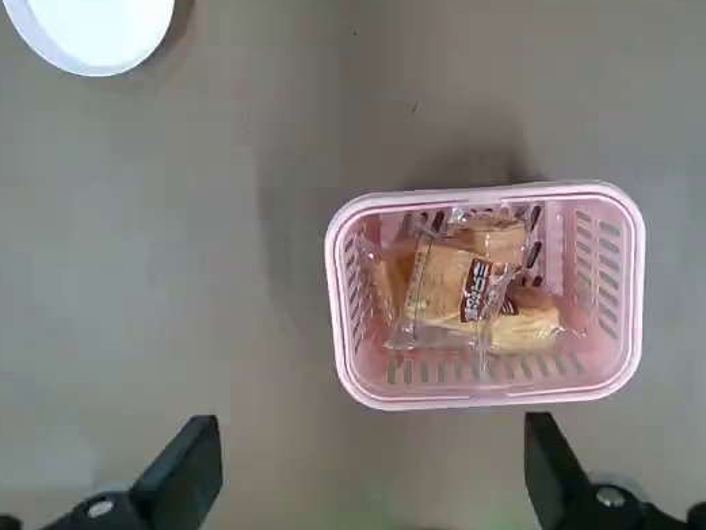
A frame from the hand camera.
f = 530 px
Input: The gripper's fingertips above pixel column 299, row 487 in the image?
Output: Yes.
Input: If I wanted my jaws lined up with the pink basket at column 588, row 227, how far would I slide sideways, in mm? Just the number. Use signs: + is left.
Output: -191
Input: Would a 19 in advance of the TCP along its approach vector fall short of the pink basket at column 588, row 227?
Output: No.
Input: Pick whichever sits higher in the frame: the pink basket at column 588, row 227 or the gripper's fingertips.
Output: The pink basket at column 588, row 227.
